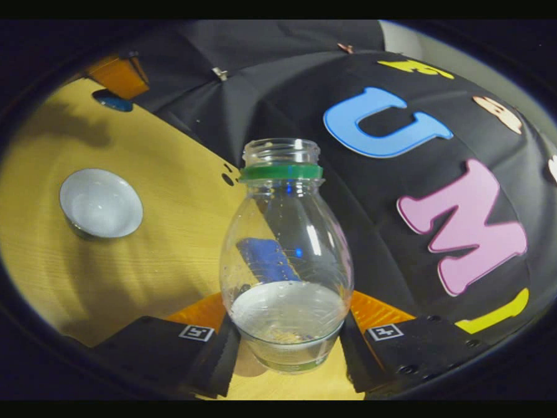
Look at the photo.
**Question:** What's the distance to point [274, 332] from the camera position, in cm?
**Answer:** 8.0 centimeters

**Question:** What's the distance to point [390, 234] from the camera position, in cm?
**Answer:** 44.5 centimeters

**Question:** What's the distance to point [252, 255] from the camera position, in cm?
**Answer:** 8.1 centimeters

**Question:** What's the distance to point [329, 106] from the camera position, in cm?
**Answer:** 47.8 centimeters

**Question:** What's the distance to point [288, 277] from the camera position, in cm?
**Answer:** 8.0 centimeters

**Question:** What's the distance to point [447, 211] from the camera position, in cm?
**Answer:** 37.4 centimeters

